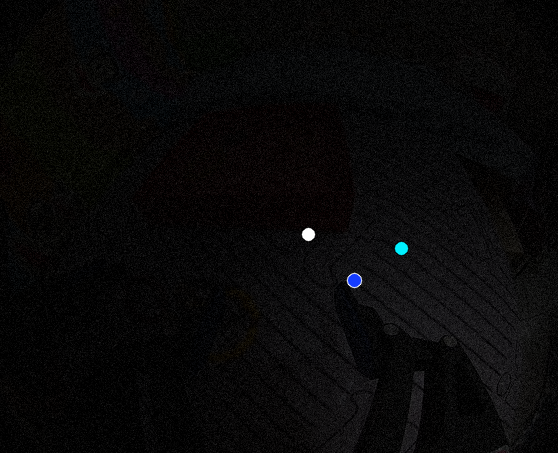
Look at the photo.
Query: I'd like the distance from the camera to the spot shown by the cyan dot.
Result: About 18.6 centimeters from the camera.
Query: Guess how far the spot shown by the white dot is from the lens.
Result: Depth: 20.8 centimeters.
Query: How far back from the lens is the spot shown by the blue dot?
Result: Roughly 17.5 centimeters from the viewpoint.
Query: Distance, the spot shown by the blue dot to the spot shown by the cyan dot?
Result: Best guess: 6.1 centimeters.
